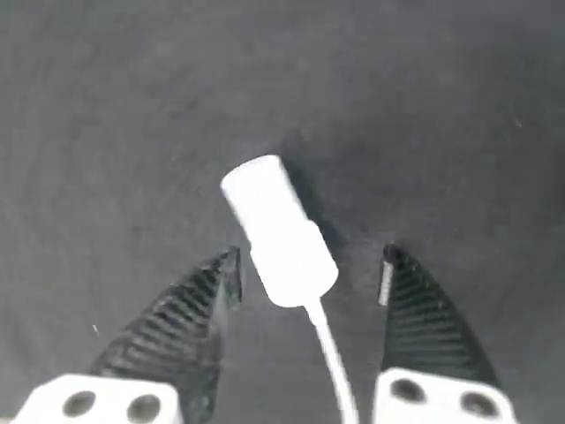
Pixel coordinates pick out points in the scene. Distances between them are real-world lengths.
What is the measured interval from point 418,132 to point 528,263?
0.059m

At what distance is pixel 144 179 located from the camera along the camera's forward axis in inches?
5.01

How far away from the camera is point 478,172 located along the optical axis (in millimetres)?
116

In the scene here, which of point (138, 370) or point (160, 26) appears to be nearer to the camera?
point (138, 370)

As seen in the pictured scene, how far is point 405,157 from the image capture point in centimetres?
11.5

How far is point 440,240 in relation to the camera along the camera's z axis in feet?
0.418

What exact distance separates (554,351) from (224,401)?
132 millimetres

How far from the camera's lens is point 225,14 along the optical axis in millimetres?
102

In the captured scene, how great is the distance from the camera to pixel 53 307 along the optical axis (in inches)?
6.26

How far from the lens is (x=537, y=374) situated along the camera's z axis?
5.97 inches

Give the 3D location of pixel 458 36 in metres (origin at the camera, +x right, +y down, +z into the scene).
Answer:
(0.045, -0.042, 0.099)

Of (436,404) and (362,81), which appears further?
(362,81)

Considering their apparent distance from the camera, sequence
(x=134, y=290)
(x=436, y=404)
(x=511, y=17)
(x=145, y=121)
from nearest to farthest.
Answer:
(x=436, y=404) < (x=511, y=17) < (x=145, y=121) < (x=134, y=290)

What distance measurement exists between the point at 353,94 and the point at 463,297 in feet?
0.264

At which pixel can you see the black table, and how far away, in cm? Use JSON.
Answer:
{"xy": [107, 107], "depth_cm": 11.7}

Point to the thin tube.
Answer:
(331,352)

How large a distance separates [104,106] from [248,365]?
0.368ft

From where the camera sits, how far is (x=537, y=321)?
140 mm

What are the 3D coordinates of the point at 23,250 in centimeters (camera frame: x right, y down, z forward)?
(-9.2, 1.6, 14.6)
